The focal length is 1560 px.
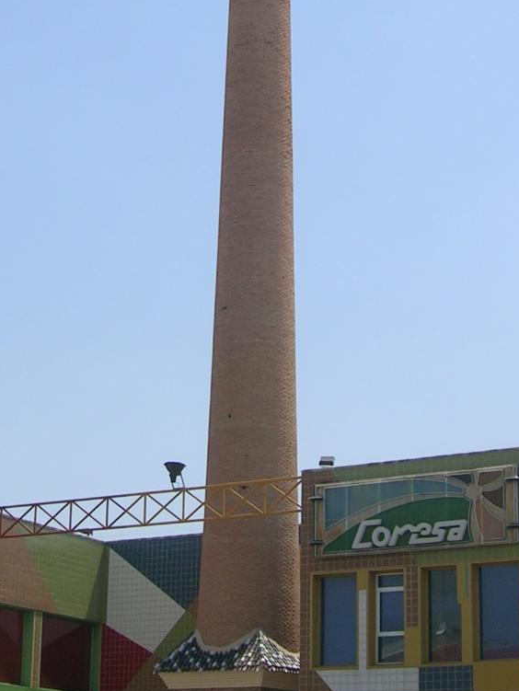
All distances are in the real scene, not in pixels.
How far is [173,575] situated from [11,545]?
5708 millimetres

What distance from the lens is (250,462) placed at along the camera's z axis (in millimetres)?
42624

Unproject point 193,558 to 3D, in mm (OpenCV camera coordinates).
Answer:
(-2033, 6550, 48752)

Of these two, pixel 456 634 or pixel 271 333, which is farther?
pixel 271 333

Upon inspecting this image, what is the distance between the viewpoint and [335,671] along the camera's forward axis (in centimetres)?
3767

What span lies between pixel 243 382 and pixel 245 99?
8.55 meters

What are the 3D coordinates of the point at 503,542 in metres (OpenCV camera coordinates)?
(5.50, 4.43, 35.60)

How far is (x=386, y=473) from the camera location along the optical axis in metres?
37.8

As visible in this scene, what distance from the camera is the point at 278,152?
45.3m

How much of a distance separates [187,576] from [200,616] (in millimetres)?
6155

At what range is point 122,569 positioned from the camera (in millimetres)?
50428

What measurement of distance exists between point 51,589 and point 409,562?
14.3 metres

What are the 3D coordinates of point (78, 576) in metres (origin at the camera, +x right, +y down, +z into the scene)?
(-5.63, 7.17, 49.11)

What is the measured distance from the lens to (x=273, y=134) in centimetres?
4535

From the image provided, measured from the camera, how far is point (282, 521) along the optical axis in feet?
141

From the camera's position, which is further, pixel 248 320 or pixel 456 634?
pixel 248 320

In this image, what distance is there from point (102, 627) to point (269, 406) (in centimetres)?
1120

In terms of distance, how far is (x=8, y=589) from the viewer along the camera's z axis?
149 feet

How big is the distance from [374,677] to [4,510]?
12.1 meters

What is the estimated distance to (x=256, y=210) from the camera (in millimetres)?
44603

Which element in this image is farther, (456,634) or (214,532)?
(214,532)
